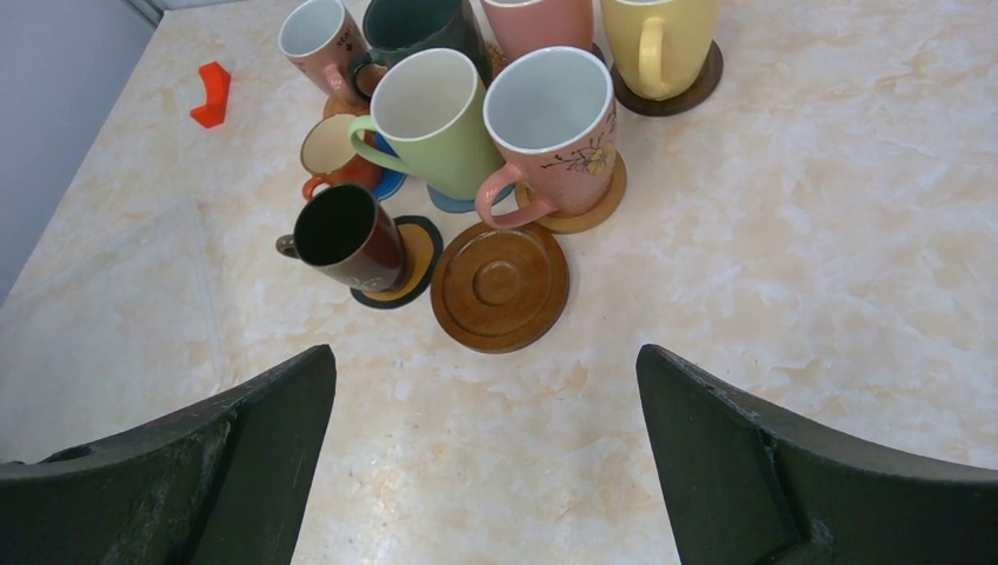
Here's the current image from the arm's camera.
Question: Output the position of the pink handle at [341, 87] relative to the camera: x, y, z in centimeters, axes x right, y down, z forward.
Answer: (-13.6, -17.1, 43.6)

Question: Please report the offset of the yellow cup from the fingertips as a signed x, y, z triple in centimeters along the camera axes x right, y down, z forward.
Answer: (10.6, -18.3, 17.1)

